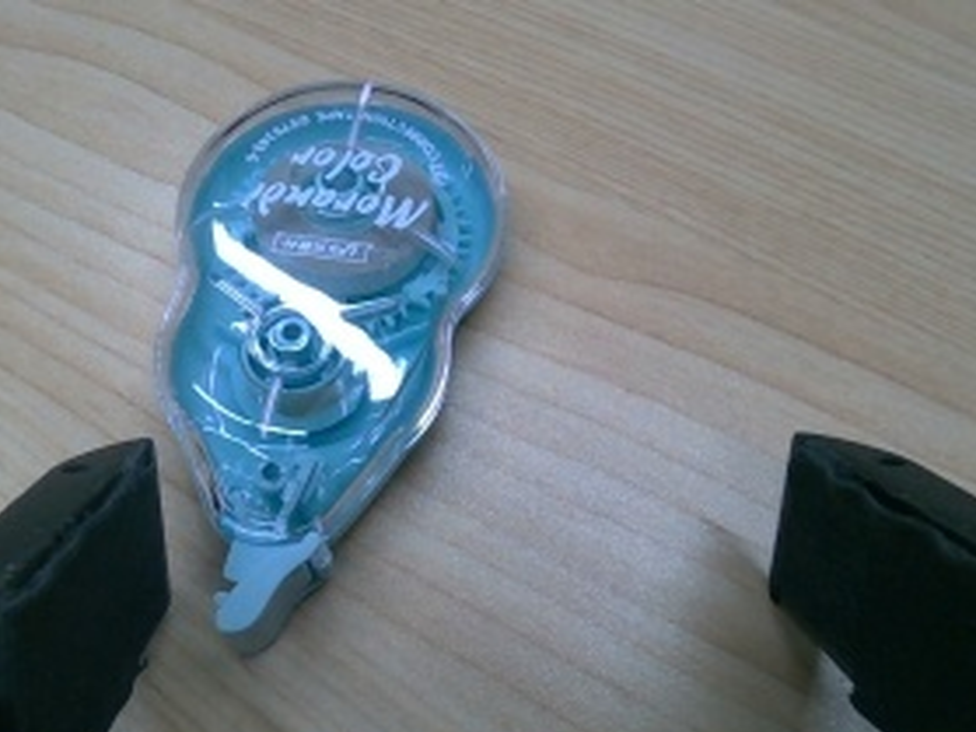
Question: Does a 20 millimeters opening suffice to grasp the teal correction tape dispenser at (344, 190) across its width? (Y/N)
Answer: N

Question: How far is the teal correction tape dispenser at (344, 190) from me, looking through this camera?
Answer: Depth: 12 centimeters.

